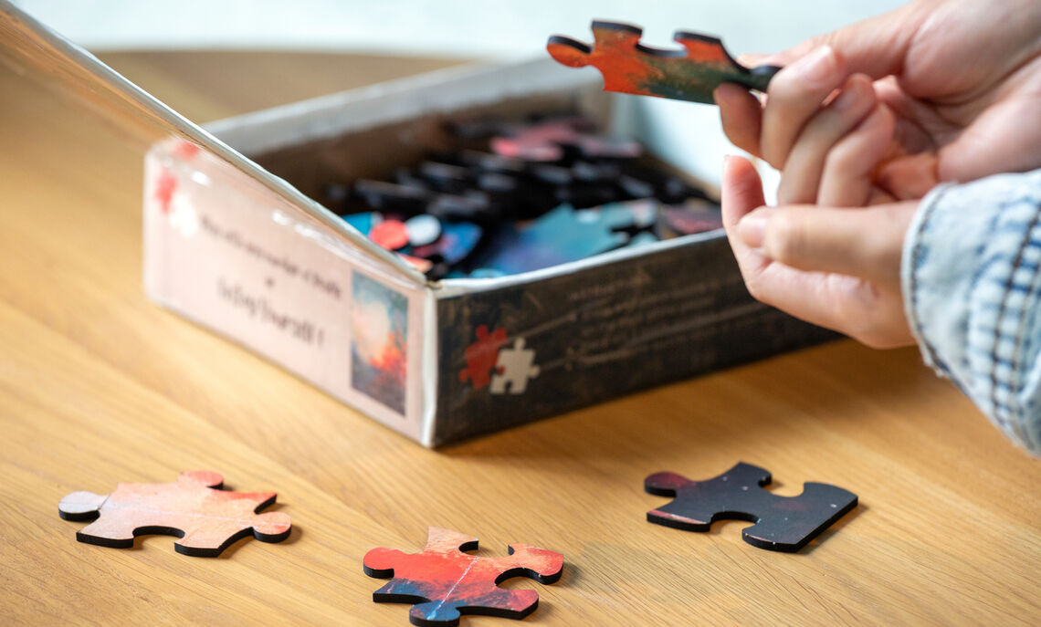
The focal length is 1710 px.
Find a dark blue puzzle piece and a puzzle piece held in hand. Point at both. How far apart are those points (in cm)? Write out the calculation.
Dark blue puzzle piece: at (750, 506), depth ≈ 49.1 cm
Puzzle piece held in hand: at (658, 64), depth ≈ 42.2 cm
Difference in the image plane ≈ 12.1 cm
Depth difference = 49.1 - 42.2 = 6.9 cm
Straight-line distance = √(difference in the image plane² + depth difference²) = √(12.1² + 6.9²) = 13.9 cm
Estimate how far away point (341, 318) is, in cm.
53.8
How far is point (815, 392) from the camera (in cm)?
56.6
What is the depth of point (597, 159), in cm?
73.2
